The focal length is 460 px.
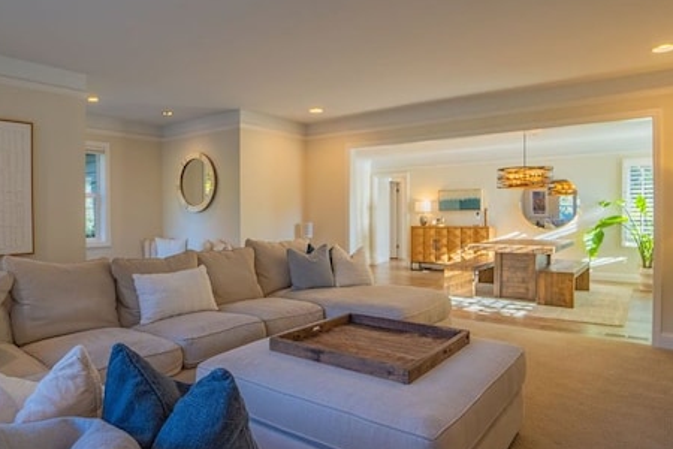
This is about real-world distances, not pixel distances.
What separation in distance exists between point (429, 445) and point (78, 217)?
381 centimetres

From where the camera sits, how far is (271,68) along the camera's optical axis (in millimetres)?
3941

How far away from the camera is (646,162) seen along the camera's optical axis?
314 inches

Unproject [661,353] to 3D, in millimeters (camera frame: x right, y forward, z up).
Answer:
(2715, 3962, -1087)

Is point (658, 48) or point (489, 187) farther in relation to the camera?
point (489, 187)

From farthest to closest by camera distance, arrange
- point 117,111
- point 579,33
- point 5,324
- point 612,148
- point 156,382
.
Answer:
point 612,148, point 117,111, point 579,33, point 5,324, point 156,382

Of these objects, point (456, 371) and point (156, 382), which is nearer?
point (156, 382)

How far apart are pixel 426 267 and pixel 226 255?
6.76 meters

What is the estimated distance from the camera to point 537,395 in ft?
9.95

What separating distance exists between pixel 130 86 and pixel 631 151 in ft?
26.2

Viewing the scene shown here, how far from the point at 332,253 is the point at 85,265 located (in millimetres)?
2165

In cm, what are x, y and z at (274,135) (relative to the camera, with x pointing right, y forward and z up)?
(-82, 601, 116)

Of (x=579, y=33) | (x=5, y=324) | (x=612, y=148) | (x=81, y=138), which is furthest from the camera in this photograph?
(x=612, y=148)

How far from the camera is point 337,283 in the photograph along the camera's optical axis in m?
4.25

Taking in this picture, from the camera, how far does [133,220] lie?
20.4 feet

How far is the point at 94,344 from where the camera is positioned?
244cm

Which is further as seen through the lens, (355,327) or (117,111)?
(117,111)

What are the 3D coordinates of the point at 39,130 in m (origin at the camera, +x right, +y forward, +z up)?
(-2.54, 3.84, 0.80)

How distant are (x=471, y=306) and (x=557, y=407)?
3.10 metres

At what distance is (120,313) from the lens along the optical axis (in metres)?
2.97

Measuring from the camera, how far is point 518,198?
940 centimetres

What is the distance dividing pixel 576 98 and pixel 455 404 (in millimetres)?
3889

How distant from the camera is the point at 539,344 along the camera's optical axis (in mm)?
4178
